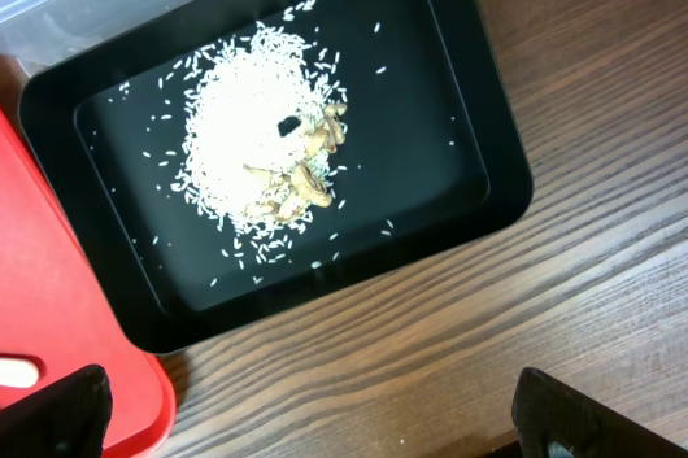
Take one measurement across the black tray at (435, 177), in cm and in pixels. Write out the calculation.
Physical span ~ 27.1 cm
Edge pixels: (69, 219), (492, 60)
Span in pixels = sqrt((492 - 69)**2 + (219 - 60)**2) = 452 px
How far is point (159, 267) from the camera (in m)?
0.30
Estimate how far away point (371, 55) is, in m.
0.27
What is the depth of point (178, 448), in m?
0.33
